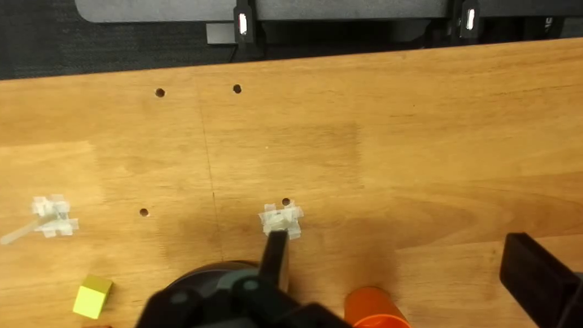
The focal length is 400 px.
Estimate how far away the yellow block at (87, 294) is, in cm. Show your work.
True size ≈ 3.1 cm
Edge pixels: (78, 290), (105, 301)
Apparent size = √((105 − 78)² + (301 − 290)²) = 29 px
Depth = focal length × true size / apparent size = 400 × 3.1 / 29 = 42.8 cm
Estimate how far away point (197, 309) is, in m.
0.105
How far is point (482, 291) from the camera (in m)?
0.485
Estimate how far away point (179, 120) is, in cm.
42.5
